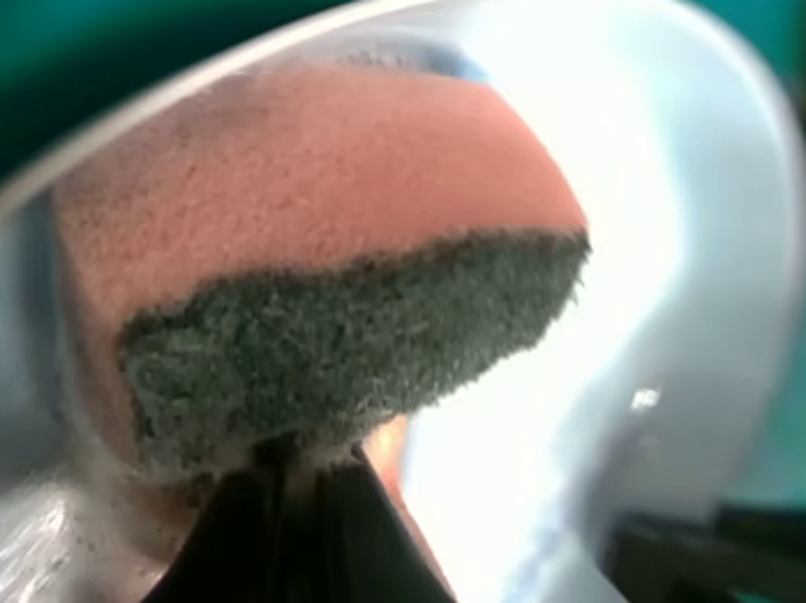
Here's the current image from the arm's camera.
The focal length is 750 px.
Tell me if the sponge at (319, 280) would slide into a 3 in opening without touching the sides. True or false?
true
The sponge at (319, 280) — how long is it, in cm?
6.6 cm
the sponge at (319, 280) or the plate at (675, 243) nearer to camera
the sponge
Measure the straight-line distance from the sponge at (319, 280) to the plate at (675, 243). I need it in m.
0.097 m
